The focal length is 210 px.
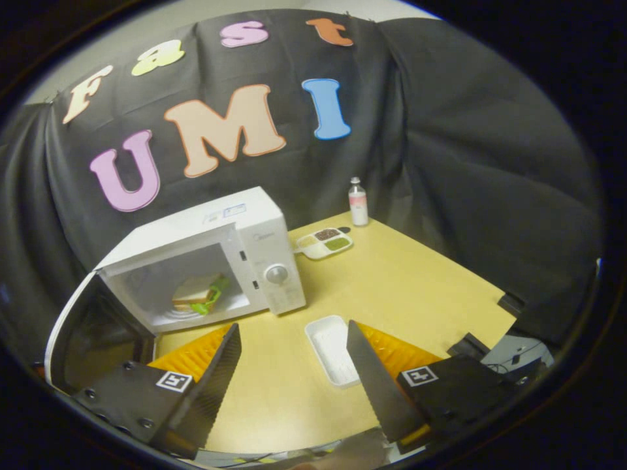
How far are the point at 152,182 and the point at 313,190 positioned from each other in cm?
61.2

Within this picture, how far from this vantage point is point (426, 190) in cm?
87.8

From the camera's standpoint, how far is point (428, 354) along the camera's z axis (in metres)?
0.09

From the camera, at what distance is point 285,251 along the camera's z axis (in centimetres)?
36.8

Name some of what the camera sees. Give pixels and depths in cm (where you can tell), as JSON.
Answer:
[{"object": "sandwich", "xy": [196, 292], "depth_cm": 41.4}, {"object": "sauce dish", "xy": [321, 243], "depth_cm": 67.7}, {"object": "empty white tray", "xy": [332, 349], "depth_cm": 32.7}, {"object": "white microwave oven", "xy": [257, 225], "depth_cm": 33.0}, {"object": "small bottle", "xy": [357, 202], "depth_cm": 70.5}, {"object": "open door", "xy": [80, 327]}]

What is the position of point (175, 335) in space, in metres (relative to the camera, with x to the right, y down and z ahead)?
(-0.343, 0.292, 0.384)

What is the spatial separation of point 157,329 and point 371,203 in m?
0.96

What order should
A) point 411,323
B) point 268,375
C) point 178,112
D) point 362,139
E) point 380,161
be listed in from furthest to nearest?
point 380,161 → point 362,139 → point 178,112 → point 411,323 → point 268,375

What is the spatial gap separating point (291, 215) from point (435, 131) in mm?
771

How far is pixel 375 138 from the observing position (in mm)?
787

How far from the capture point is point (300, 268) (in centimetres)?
59.1

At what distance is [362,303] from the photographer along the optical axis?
1.425 feet

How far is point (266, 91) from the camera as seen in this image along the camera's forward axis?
55.4 cm

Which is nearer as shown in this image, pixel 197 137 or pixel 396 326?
pixel 396 326

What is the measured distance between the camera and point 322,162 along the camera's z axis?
76.3cm

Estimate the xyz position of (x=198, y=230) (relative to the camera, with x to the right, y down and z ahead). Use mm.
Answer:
(-204, -10, 332)

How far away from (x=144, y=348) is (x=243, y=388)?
0.866 ft

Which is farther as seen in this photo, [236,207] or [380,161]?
[380,161]
